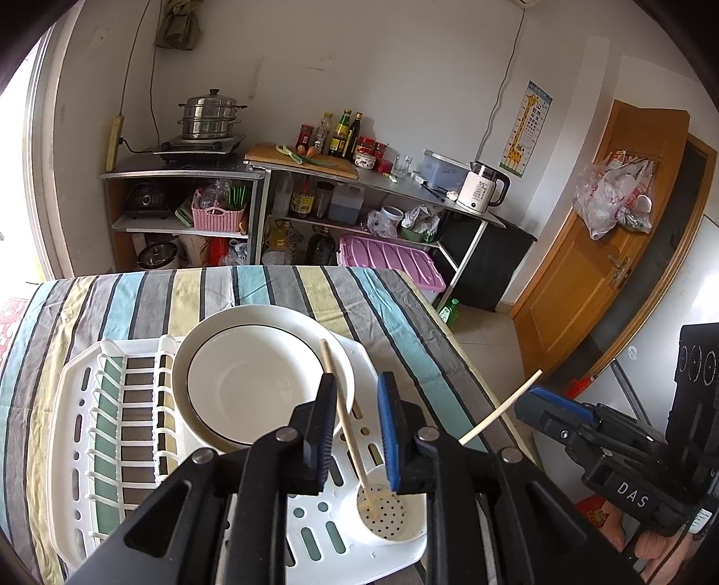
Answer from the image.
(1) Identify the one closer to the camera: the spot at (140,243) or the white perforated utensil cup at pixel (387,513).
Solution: Going with the white perforated utensil cup at pixel (387,513).
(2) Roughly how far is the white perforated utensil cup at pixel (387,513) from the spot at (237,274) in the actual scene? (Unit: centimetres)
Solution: 37.7 centimetres
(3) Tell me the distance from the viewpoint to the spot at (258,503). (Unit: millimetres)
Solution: It's roughly 50 millimetres from the lens.
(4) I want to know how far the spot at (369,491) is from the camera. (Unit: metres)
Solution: Roughly 0.169 metres.
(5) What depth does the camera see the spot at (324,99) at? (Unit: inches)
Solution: Looks like 42.0 inches.
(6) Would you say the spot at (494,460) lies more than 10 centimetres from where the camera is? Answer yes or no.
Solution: No
